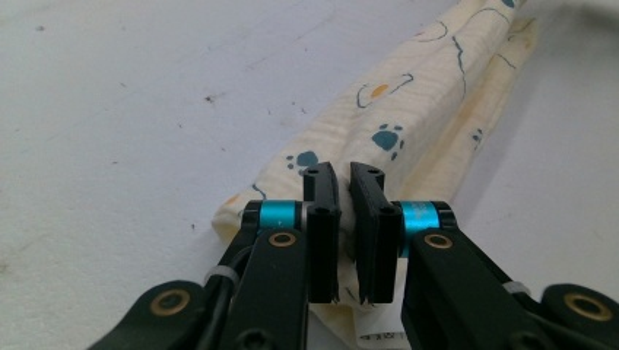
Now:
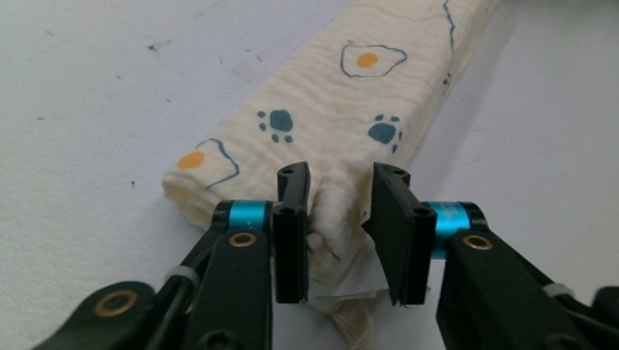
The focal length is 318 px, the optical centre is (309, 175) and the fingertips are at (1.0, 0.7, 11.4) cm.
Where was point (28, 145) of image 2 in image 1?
[105, 187]
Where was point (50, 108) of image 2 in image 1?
[123, 153]
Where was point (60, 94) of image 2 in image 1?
[131, 140]
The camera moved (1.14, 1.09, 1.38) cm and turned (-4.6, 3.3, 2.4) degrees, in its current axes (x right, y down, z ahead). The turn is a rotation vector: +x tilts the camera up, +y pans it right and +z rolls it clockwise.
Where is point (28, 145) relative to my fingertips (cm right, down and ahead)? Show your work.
Match in image 1: (105, 187)
Lens distortion: small
Without the rotation = (105, 187) rotated by (4.6, -3.3, -2.4) degrees = (79, 171)
Disparity in x = 79 - 28 = 51 px
Pixels from centre = 79 - 309 = -230 px
Depth = (focal length * move right - pixels from centre * move ahead) / disparity = (318 * 1.14 - (-230) * 1.38) / 51 = (362.52 - (-317.4)) / 51 = 679.92 / 51 = 13.3 cm
Right of the camera ~ -11.9 cm
Down from the camera ~ -1.3 cm
From the fingertips = (right, down, depth) - fingertips = (-11.9, -1.3, 13.3) - (1.0, 0.7, 11.4) = (-12.9, -2.0, 1.9) cm
Between the fingers? no
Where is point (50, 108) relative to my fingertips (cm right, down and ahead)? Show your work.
Match in image 1: (123, 153)
Lens distortion: small
Without the rotation = (123, 153) rotated by (4.6, -3.3, -2.4) degrees = (95, 134)
Disparity in x = 95 - 50 = 45 px
Pixels from centre = 95 - 309 = -214 px
Depth = (focal length * move right - pixels from centre * move ahead) / disparity = (318 * 1.14 - (-214) * 1.38) / 45 = (362.52 - (-295.32)) / 45 = 657.84 / 45 = 14.6 cm
Right of the camera ~ -12.1 cm
Down from the camera ~ -3.1 cm
From the fingertips = (right, down, depth) - fingertips = (-12.1, -3.1, 14.6) - (1.0, 0.7, 11.4) = (-13.1, -3.8, 3.2) cm
Between the fingers? no
